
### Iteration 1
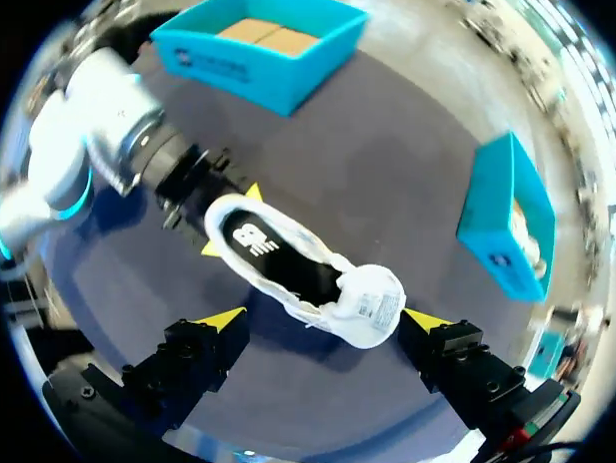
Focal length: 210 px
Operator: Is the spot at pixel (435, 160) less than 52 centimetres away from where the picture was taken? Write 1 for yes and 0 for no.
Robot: 1
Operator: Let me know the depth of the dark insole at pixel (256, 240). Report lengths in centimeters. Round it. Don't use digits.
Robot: Twenty-seven centimetres

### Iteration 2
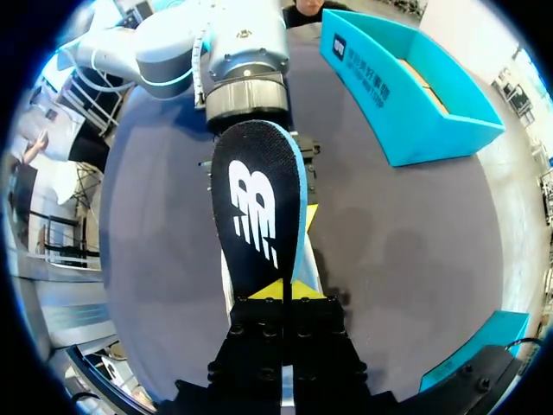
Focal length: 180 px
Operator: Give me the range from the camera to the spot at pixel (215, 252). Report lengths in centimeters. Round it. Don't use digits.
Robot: Twenty-four centimetres
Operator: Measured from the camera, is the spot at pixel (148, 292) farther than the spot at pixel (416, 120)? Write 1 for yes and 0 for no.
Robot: 1
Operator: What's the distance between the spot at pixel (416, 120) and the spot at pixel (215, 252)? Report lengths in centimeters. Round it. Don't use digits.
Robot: Thirty-two centimetres
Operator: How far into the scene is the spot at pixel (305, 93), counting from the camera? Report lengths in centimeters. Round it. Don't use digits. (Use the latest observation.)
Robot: Thirty centimetres
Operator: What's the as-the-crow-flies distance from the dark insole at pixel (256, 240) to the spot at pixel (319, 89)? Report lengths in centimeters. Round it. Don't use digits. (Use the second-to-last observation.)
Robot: Thirty-three centimetres
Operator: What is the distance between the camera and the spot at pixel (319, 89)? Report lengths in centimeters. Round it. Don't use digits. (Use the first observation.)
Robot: Thirty-six centimetres
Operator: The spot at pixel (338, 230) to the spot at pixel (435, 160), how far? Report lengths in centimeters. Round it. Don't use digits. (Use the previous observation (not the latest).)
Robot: Twenty-eight centimetres
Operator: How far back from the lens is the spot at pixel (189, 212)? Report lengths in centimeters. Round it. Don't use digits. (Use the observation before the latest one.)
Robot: Thirty centimetres
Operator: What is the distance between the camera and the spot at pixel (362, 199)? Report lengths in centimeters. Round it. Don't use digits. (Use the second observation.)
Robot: Twenty-five centimetres
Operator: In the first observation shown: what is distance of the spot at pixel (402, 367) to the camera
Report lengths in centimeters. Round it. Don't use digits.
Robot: Thirty-two centimetres
